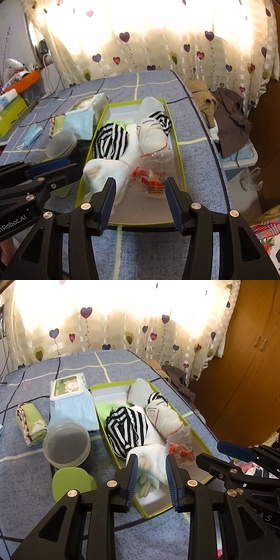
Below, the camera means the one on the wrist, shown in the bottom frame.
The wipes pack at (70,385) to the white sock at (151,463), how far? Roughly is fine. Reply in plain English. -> Straight-line distance, the wipes pack at (70,385) to the white sock at (151,463): 19 cm.
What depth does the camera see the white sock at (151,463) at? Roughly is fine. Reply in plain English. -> The white sock at (151,463) has a depth from the camera of 16 cm.
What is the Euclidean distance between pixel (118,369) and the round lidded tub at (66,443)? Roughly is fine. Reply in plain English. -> In the real scene, pixel (118,369) and the round lidded tub at (66,443) are separated by 35 cm, point to point.
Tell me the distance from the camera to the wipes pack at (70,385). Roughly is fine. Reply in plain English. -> The wipes pack at (70,385) has a depth from the camera of 22 cm.
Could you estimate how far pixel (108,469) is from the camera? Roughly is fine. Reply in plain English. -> From the viewpoint of this photo, pixel (108,469) is 20 cm away.
